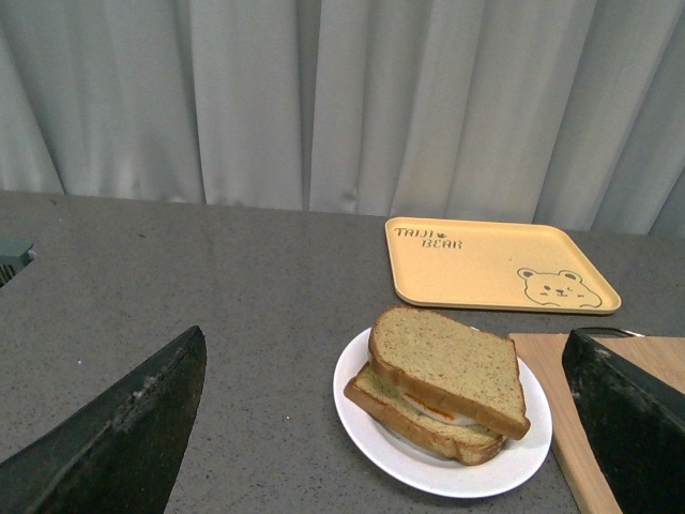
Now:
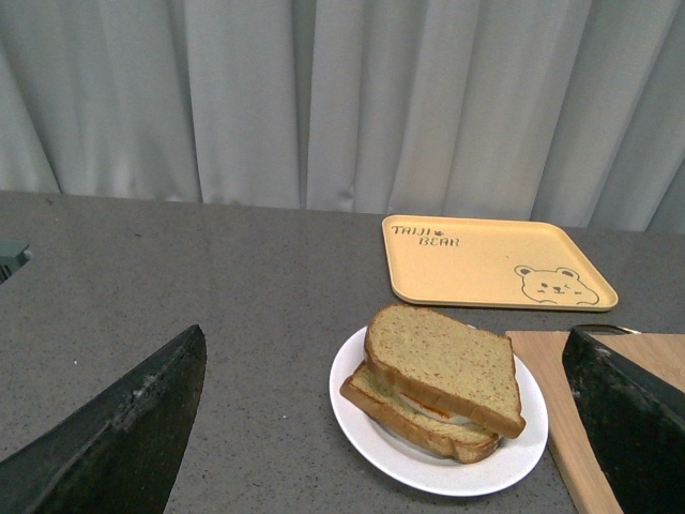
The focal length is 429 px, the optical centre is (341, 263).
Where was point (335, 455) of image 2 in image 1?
[339, 456]
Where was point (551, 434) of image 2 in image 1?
[555, 436]
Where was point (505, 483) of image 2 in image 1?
[509, 485]
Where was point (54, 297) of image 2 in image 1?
[57, 296]
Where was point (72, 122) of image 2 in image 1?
[76, 123]
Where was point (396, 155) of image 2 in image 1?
[399, 158]
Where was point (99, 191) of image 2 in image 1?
[102, 191]
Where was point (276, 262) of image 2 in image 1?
[279, 264]
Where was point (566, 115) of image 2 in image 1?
[569, 118]
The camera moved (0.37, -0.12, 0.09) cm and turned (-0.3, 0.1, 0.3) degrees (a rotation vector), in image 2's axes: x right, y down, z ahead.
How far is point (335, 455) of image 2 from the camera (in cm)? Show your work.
Same point in image 1: (339, 456)
Lens distortion: small
Without the rotation = (339, 456) rotated by (0.3, -0.1, -0.3) degrees = (339, 453)
Parallax in x = 339 - 335 = 4 px, too small to triangulate
Estimated depth ≈ 36.5 cm
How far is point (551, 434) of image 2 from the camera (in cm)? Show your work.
Same point in image 1: (555, 436)
Lens distortion: small
Without the rotation = (555, 436) rotated by (0.3, -0.1, -0.3) degrees = (555, 432)
Parallax in x = 555 - 551 = 4 px, too small to triangulate
Estimated depth ≈ 38.5 cm
